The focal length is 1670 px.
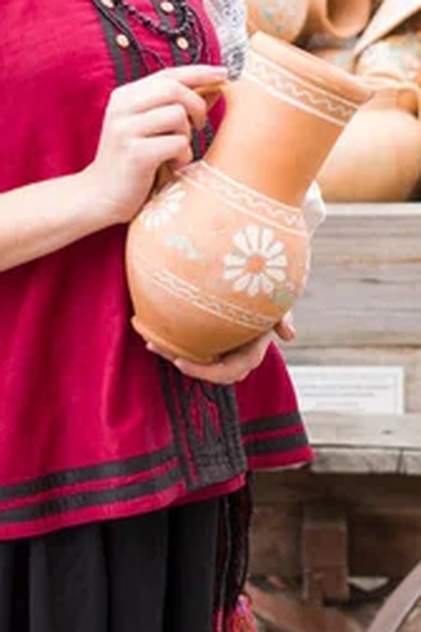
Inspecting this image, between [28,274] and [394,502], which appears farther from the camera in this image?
[394,502]

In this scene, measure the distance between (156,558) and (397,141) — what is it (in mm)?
1241

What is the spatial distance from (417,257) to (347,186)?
25cm

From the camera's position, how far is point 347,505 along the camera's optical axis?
2.64 metres

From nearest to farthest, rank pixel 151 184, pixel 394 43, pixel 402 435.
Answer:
pixel 151 184 → pixel 402 435 → pixel 394 43

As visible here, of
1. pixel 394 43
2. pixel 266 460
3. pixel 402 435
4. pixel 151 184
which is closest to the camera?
pixel 151 184

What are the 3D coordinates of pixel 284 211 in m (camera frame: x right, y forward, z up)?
(0.07, 1.54, 0.10)

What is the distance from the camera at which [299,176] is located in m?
1.55

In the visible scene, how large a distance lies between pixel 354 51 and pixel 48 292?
5.44 ft

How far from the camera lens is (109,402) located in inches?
61.6

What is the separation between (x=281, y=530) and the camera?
2.68m

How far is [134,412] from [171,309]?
12cm

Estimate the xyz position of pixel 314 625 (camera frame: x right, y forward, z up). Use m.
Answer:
(0.16, 2.70, -0.49)

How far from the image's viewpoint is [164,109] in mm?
1451

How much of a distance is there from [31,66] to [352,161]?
125 cm

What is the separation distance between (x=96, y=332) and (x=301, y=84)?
0.30 meters

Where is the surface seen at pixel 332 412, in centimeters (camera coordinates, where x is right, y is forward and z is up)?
(18, 253, -14)

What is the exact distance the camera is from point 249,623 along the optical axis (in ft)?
6.24

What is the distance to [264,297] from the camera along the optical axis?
5.02 ft

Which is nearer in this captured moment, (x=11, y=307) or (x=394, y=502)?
(x=11, y=307)

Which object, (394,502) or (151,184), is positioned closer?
(151,184)

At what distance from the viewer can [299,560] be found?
2.70 meters

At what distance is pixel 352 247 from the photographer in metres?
2.50
